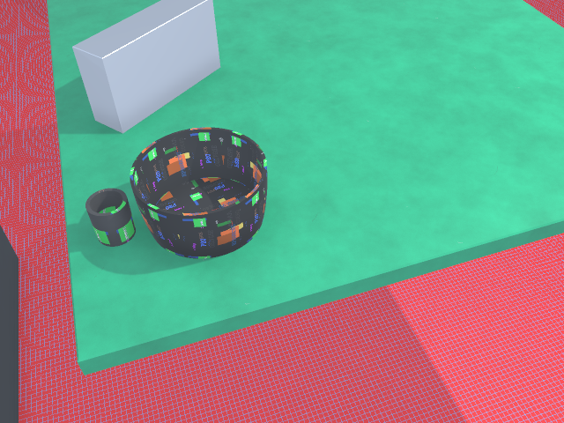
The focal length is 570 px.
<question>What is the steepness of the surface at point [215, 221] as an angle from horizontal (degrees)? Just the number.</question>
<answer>88</answer>
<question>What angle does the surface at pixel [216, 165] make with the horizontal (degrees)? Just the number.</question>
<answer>82</answer>
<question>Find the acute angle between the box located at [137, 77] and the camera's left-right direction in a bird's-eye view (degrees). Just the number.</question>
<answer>55</answer>
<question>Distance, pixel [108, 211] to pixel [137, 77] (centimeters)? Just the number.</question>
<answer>23.6</answer>
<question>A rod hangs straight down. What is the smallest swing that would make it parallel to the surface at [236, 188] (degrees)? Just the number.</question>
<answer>90</answer>
